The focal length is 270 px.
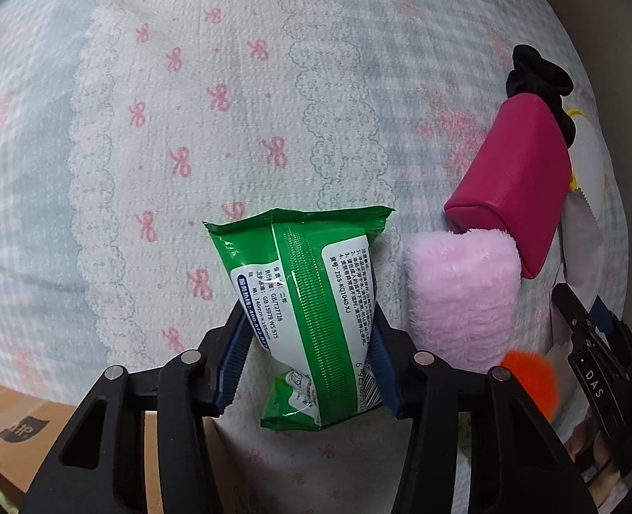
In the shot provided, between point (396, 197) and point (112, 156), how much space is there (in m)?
0.153

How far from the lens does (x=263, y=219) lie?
0.096 m

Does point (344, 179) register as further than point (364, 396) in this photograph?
Yes

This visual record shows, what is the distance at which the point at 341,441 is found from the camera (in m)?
0.147

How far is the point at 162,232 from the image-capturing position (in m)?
0.118

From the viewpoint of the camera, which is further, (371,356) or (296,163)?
(296,163)

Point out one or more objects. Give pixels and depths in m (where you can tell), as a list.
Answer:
- orange pompom (533,382)
- cardboard box (13,426)
- green wipes packet (308,302): 0.088 m
- pink fluffy roll (462,294): 0.098 m

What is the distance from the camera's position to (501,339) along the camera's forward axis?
3.81 inches

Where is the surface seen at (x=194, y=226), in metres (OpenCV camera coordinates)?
(-0.058, -0.014, 0.120)

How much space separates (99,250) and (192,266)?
0.191ft

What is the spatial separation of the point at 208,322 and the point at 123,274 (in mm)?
53

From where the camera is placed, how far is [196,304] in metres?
0.124

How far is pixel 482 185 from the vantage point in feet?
0.348

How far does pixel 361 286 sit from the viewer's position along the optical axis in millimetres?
93

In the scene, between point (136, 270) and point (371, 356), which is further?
point (136, 270)

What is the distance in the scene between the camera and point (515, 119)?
106mm

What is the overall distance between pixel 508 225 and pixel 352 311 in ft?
0.264

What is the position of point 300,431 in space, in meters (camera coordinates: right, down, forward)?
(-0.009, 0.107, 0.141)
